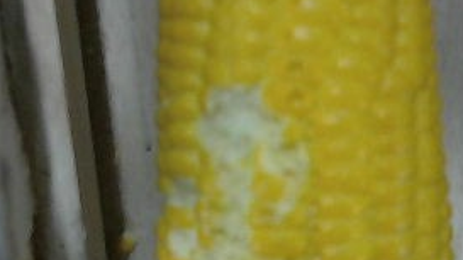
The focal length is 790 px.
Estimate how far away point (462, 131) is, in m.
0.19
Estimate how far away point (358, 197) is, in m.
0.11
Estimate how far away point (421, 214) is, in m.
0.12
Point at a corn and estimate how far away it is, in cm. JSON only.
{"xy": [306, 237], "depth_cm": 11.1}
